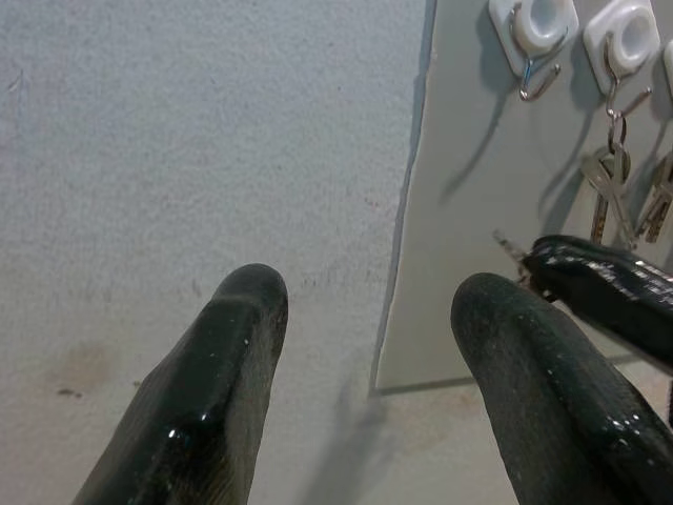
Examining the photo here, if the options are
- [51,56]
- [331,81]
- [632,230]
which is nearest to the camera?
[51,56]

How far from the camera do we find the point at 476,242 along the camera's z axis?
0.232 m

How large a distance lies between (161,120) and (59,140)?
3.6cm

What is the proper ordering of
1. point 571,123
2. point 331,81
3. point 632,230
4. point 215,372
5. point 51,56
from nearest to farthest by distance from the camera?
point 215,372 < point 51,56 < point 331,81 < point 571,123 < point 632,230

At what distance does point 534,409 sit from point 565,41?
20.2 cm

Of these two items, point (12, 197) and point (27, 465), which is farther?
point (27, 465)

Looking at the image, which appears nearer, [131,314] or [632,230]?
[131,314]

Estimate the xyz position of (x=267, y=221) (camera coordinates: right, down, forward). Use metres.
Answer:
(-0.033, -0.014, 0.191)

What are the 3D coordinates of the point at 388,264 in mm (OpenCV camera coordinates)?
(24, 6, 220)

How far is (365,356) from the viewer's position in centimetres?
23.6

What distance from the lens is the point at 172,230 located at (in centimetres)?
17.8

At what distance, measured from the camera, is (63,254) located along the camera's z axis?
167 mm

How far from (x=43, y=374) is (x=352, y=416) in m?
0.157

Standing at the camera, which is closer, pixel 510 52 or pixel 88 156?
pixel 88 156

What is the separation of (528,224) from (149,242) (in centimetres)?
19.6

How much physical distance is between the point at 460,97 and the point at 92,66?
0.506 feet

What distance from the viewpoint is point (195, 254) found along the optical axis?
0.185 meters

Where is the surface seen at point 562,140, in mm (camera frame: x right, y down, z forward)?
(118, -60, 227)

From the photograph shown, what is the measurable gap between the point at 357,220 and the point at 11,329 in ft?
0.502

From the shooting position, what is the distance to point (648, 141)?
0.808 feet

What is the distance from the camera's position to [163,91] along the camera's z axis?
0.160m

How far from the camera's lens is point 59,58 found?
5.74 inches

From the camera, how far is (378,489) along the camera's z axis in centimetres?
27.7
